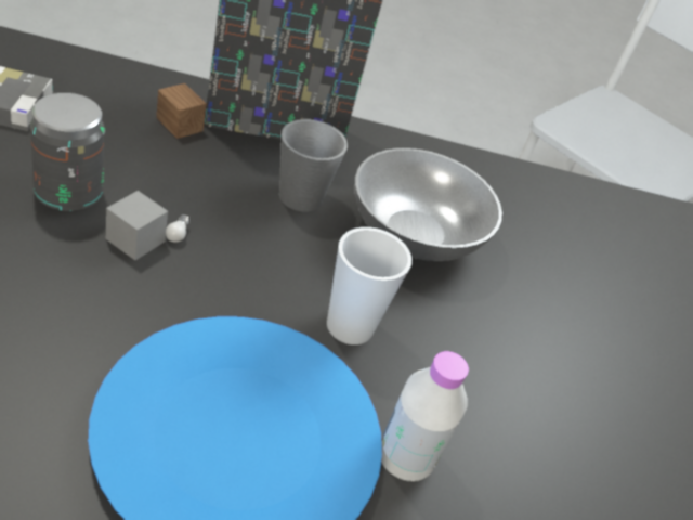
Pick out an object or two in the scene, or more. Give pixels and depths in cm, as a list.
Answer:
- cup (361, 290): 78.2 cm
- plate (234, 427): 73.8 cm
- block (135, 224): 84.0 cm
- bowl (427, 203): 104.2 cm

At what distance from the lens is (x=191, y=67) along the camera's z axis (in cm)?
279.0

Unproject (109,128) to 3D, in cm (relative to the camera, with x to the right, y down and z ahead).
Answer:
(-30.2, -16.8, 102.0)

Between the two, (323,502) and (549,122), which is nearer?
(323,502)

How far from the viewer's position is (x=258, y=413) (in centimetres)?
75.5

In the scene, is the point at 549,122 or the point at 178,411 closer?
the point at 178,411

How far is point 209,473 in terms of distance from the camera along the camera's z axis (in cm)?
69.8

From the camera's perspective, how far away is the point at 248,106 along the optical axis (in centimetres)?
104.9

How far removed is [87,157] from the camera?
2.793 ft

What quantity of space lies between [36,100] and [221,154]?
23.4cm

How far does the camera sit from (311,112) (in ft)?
3.463

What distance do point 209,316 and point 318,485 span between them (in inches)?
8.69

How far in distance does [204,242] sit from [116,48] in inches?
82.45

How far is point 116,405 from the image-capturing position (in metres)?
0.715

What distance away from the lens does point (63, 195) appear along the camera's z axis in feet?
2.863

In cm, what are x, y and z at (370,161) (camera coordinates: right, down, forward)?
(3.0, -12.2, 99.8)

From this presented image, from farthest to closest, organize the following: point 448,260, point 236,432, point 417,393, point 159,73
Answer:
1. point 159,73
2. point 448,260
3. point 236,432
4. point 417,393

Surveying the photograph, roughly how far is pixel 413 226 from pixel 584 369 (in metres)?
0.269
